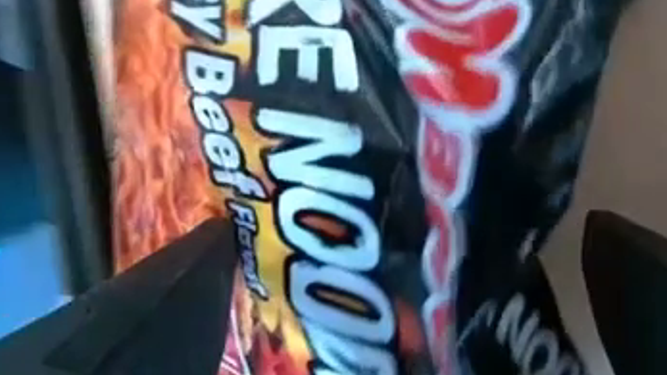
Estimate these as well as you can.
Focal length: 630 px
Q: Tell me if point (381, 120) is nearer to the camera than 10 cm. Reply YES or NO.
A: YES.
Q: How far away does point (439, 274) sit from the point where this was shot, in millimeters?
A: Roughly 85 mm from the viewpoint.
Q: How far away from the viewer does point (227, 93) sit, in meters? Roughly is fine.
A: Point (227, 93) sits about 0.09 m away.
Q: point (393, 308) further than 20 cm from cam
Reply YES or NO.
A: NO.
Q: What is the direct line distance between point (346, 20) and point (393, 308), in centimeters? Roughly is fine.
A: Somewhere around 4 cm.
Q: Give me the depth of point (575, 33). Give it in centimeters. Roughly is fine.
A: I'd say 8 cm.
